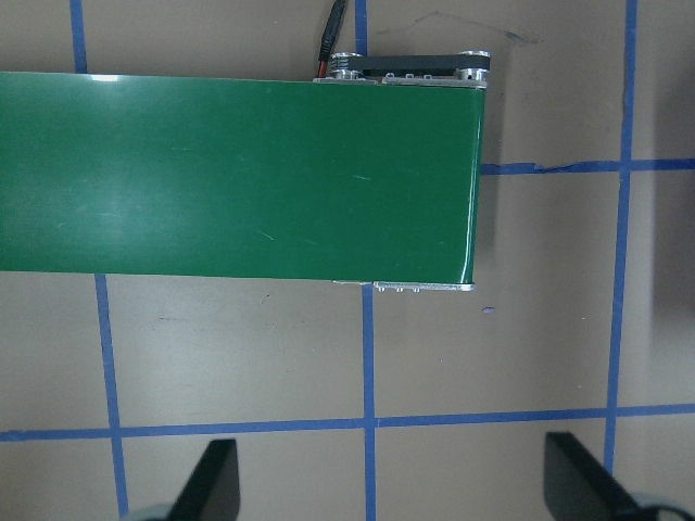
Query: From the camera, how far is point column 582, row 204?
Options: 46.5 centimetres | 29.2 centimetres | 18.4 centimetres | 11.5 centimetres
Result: 46.5 centimetres
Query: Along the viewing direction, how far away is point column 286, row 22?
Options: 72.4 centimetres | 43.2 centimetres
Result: 43.2 centimetres
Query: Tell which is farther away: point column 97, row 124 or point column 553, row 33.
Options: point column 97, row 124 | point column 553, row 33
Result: point column 553, row 33
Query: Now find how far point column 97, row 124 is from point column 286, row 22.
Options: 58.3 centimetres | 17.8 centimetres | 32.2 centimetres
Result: 17.8 centimetres
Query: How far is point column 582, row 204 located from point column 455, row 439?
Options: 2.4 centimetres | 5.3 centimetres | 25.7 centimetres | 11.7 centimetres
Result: 25.7 centimetres
